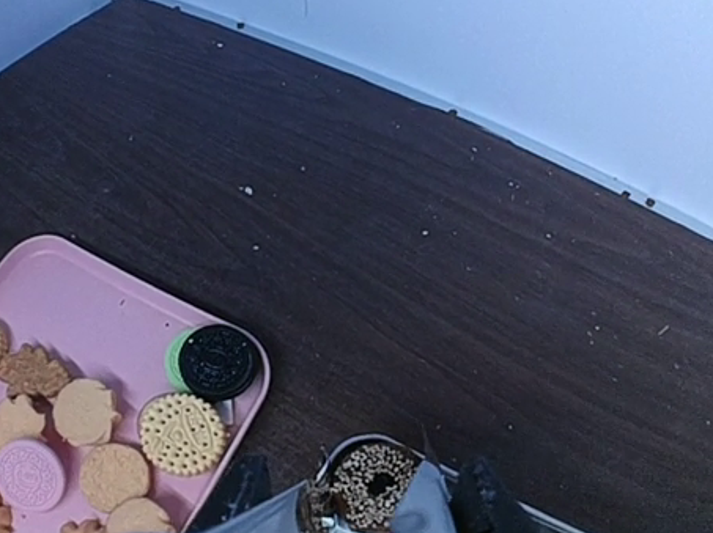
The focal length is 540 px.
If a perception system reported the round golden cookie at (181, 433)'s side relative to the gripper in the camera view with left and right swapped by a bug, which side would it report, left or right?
right
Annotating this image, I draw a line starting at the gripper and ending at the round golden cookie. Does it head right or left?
left
